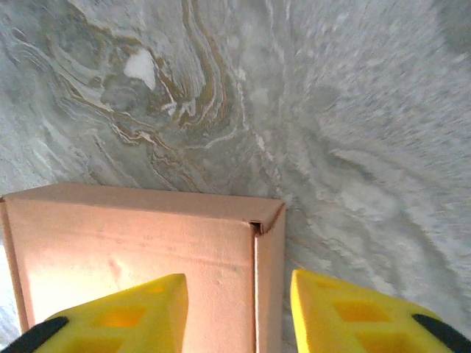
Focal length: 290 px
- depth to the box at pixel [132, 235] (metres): 0.127
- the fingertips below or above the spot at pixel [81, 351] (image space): above
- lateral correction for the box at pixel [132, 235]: left
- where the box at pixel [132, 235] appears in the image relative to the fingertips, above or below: above
